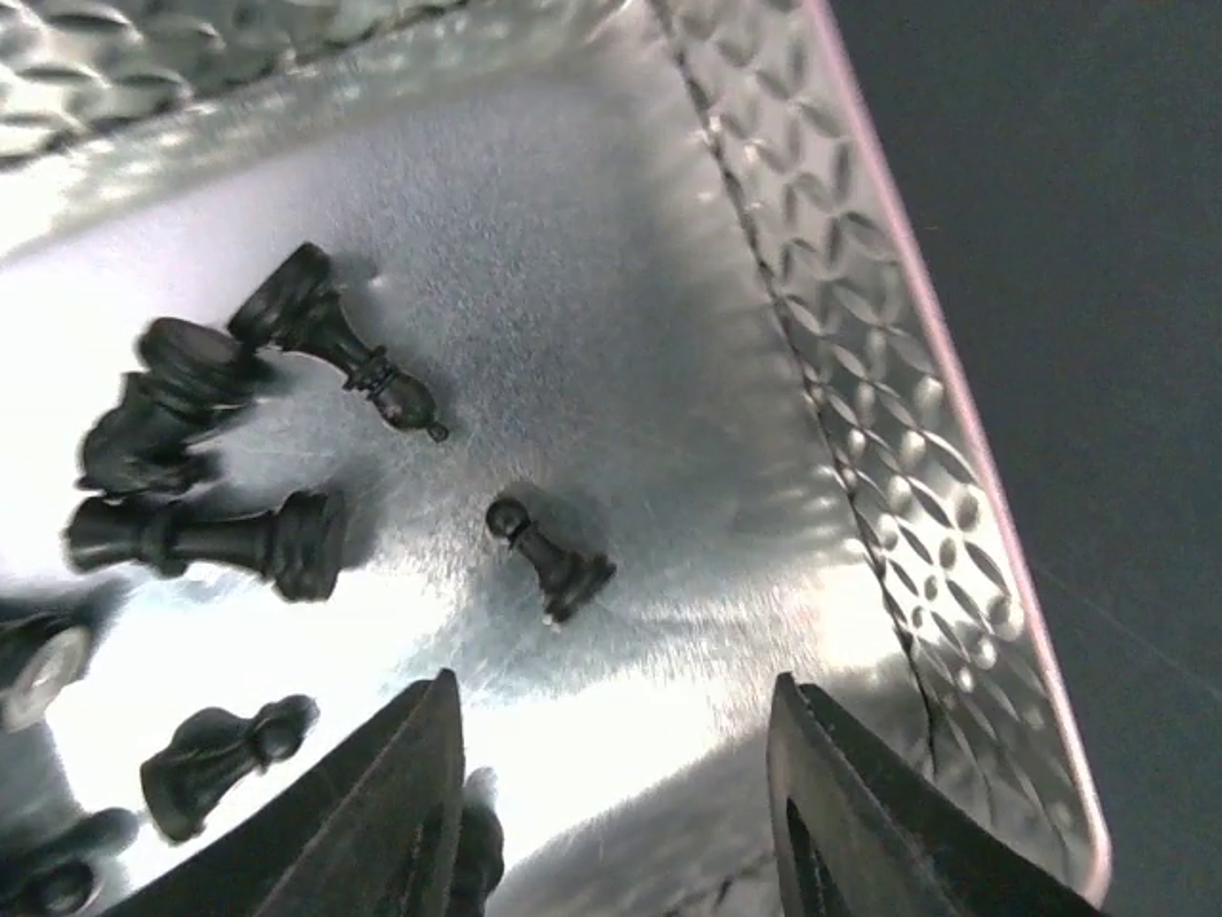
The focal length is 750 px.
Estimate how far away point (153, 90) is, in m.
0.112
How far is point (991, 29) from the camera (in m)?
0.150
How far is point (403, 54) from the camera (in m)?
0.125
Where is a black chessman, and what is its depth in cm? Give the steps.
Location: (294, 314)
Endpoints: (265, 280), (414, 428)
Apparent size = √((414 - 265)² + (428 - 280)²) = 210 px
Real size ≈ 3.1 cm
Depth = focal length × real size / apparent size = 750 × 3.1 / 210 = 11.1 cm
